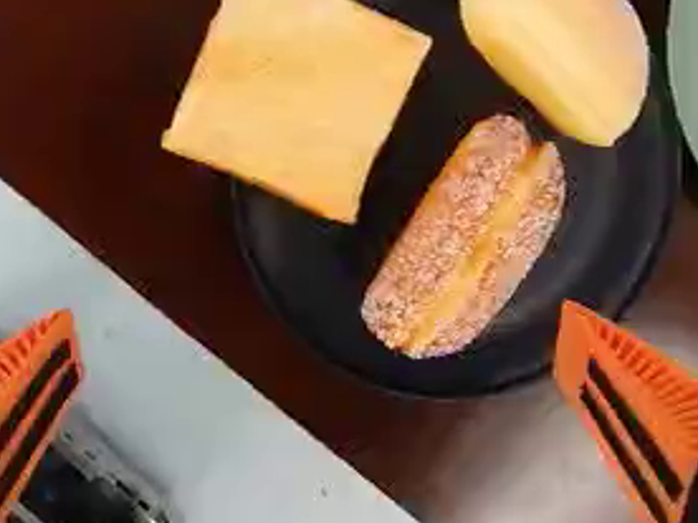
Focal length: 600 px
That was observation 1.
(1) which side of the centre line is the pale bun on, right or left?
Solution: right
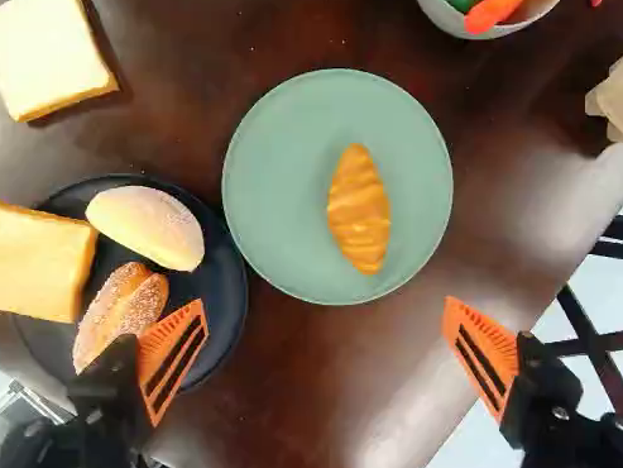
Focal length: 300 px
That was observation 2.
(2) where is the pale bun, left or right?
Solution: left
